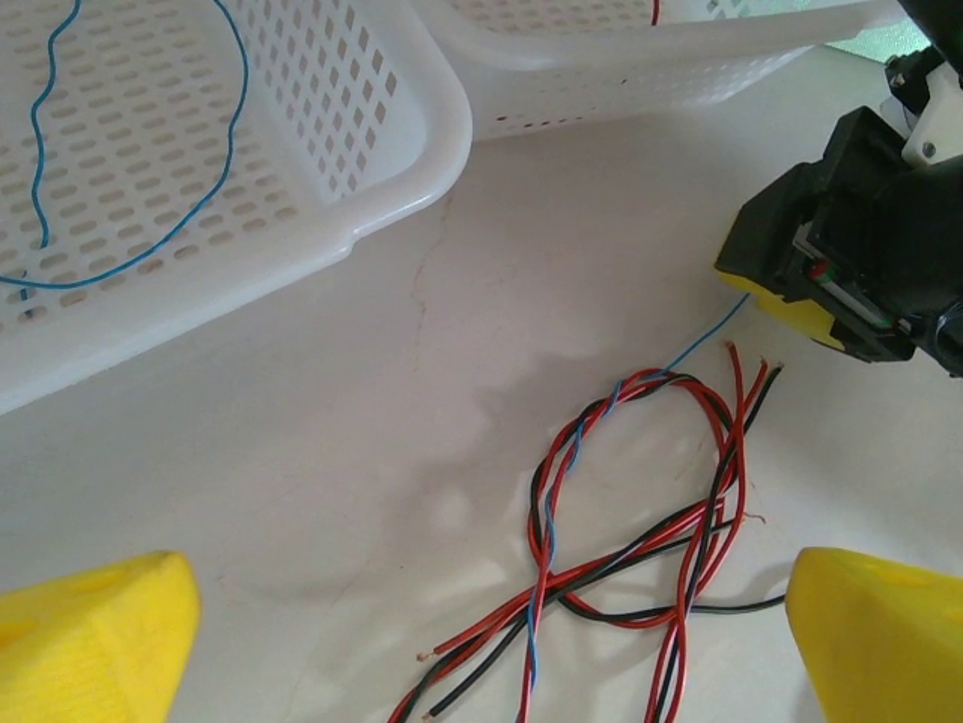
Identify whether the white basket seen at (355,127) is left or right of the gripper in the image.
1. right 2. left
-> 2
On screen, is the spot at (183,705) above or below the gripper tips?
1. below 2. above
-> 1
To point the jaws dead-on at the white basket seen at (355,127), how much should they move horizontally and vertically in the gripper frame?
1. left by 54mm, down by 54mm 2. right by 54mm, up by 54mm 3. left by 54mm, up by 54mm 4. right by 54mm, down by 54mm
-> 3
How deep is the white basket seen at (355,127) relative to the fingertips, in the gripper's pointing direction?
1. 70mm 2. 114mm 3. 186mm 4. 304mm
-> 3
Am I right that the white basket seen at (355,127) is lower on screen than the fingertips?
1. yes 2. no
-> 2
